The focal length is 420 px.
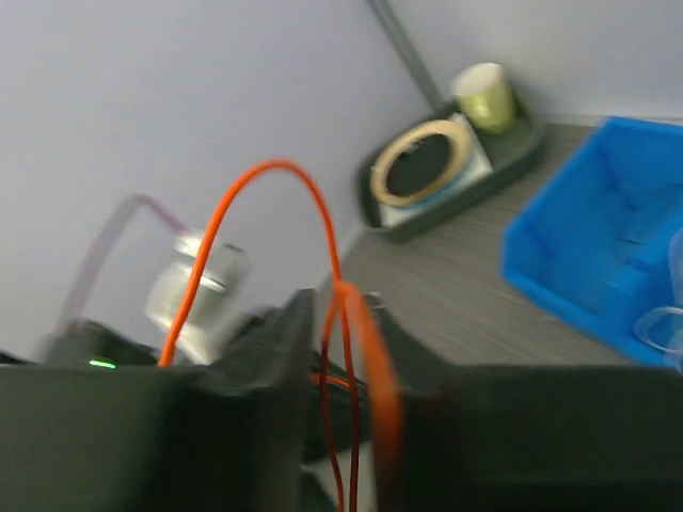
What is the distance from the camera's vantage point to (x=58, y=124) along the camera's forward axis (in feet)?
1.981

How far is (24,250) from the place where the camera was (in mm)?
632

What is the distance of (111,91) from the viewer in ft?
2.050

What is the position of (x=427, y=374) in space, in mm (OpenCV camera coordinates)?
(16, 22, 77)

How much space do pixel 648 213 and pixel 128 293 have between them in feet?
2.661

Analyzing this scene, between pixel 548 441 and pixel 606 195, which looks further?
pixel 606 195

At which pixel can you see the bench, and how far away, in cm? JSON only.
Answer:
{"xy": [470, 309], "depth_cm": 61.9}

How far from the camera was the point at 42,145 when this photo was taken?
0.602 m

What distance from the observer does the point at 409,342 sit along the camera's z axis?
0.098 m

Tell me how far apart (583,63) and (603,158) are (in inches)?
7.81

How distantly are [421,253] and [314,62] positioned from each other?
407mm

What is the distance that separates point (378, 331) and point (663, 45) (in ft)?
2.166

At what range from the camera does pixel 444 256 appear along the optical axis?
706 millimetres

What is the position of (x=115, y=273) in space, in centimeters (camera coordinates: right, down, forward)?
(-39.0, 3.1, 71.3)

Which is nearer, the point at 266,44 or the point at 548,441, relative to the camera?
the point at 548,441

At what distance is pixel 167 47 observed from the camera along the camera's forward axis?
2.118ft

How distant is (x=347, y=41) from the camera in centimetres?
79.8

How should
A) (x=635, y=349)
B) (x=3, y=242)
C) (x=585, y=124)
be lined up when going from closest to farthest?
(x=635, y=349), (x=3, y=242), (x=585, y=124)
